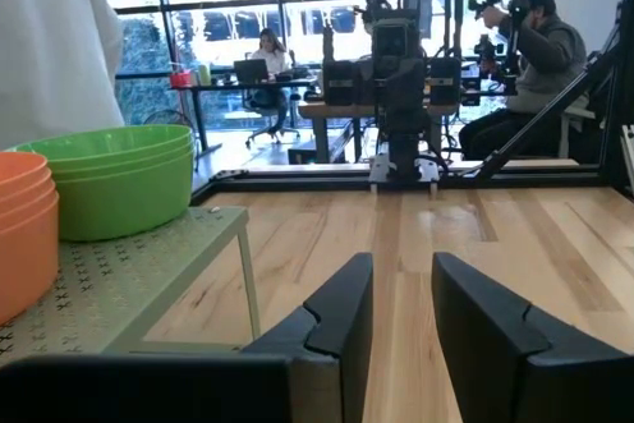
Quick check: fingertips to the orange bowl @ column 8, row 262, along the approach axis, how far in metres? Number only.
0.066

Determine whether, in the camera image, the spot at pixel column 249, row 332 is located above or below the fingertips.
below

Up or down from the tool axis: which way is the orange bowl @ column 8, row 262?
down

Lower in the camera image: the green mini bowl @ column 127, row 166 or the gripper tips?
the gripper tips

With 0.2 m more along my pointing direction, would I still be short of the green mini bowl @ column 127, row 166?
nope

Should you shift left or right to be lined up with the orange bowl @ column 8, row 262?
left

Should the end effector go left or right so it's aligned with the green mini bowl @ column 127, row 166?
left

